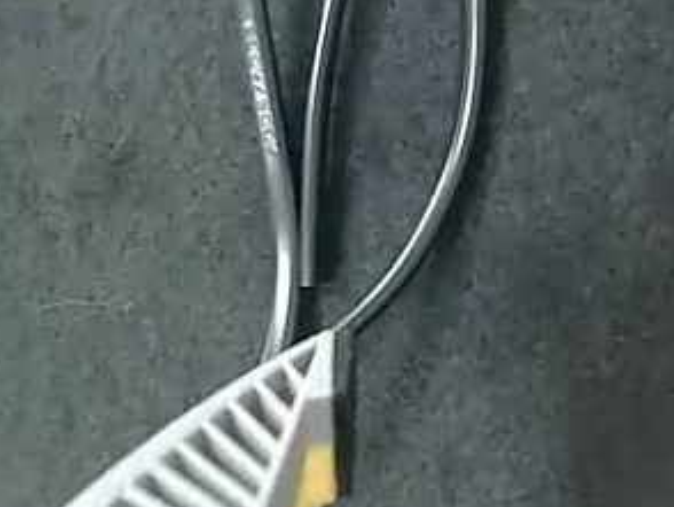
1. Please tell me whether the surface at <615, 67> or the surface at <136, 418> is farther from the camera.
The surface at <136, 418>.
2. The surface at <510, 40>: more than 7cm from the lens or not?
Yes.
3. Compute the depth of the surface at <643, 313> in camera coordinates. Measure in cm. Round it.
14cm, roughly.
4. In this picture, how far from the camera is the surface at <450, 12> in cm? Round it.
Approximately 15cm.
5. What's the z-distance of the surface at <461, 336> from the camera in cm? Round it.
Around 15cm.
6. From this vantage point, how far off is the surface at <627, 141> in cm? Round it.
About 14cm from the camera.
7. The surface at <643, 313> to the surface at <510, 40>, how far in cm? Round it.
approx 4cm
